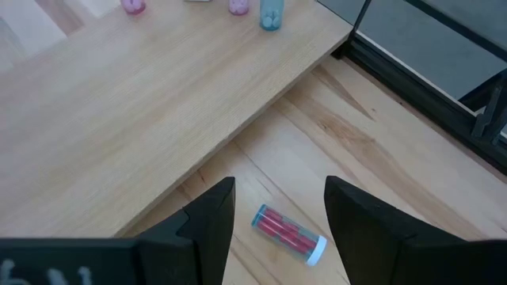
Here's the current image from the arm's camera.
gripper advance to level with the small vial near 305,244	77 millimetres.
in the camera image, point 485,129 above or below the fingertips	Above.
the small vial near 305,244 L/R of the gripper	Right.
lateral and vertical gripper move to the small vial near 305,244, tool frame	Right by 30 millimetres and down by 100 millimetres.
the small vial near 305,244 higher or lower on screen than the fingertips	Lower.
